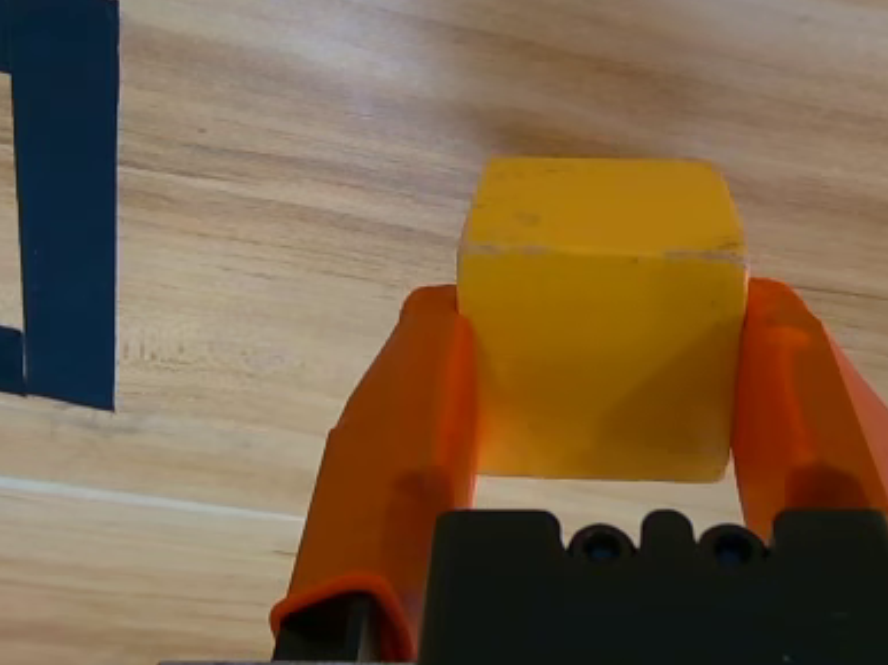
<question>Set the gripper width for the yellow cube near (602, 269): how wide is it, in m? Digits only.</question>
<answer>0.039</answer>
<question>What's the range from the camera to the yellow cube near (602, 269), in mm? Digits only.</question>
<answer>124</answer>
